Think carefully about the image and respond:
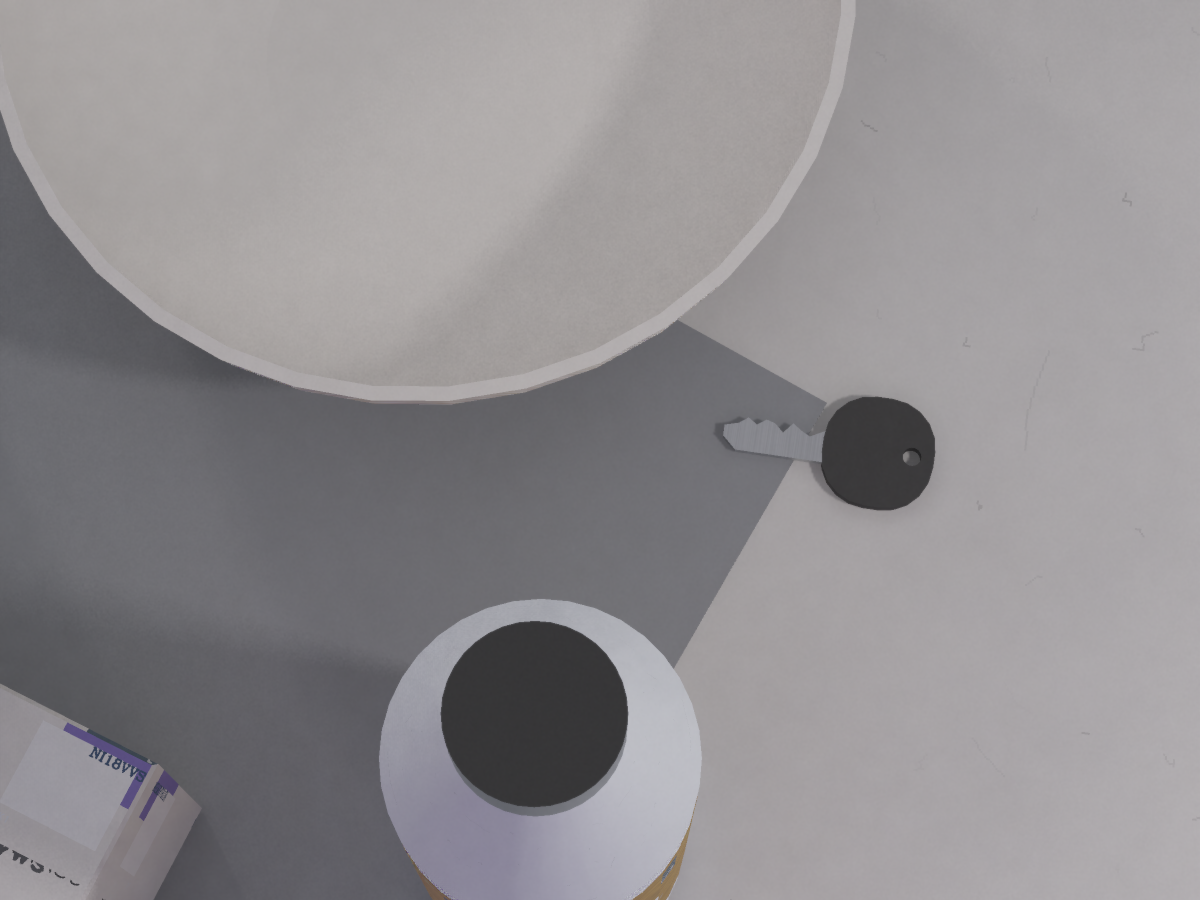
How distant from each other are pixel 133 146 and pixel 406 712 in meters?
0.195

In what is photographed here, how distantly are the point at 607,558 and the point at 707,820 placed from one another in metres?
0.060

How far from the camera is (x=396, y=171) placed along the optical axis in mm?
749

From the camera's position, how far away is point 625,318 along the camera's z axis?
2.340 feet

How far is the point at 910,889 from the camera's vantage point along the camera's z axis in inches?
28.31

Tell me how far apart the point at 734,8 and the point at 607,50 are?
0.102 feet

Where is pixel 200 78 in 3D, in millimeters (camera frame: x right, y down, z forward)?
(-88, -82, 751)

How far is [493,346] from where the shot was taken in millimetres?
721

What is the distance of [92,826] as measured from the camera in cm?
64.6

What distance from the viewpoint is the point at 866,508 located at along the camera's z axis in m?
0.736

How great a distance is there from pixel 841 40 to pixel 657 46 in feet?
0.208

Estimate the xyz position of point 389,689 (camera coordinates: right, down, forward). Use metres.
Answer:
(-0.045, 0.051, 0.728)

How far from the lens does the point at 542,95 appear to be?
0.752 metres

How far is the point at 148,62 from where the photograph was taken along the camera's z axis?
2.444 ft
